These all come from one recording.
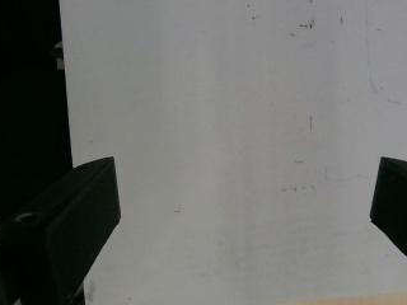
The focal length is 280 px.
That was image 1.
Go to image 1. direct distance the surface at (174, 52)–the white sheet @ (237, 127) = 95 mm.
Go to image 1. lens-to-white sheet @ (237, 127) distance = 272 mm.
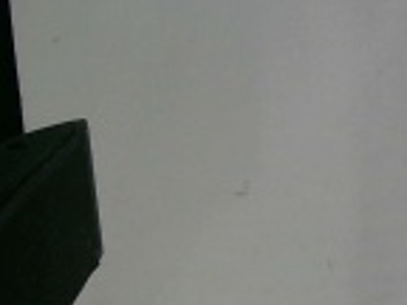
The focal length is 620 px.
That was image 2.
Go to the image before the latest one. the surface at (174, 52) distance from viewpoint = 272 mm.
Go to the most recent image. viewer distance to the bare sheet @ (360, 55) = 265 mm.
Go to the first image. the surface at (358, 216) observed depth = 271 mm.
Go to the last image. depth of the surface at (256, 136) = 283 mm.
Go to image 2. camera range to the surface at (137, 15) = 283 mm.
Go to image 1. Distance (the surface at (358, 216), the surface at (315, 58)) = 166 mm.
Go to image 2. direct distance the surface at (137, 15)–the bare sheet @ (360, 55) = 102 mm.
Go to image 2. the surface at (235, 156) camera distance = 287 mm.
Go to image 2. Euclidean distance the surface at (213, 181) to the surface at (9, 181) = 211 mm.
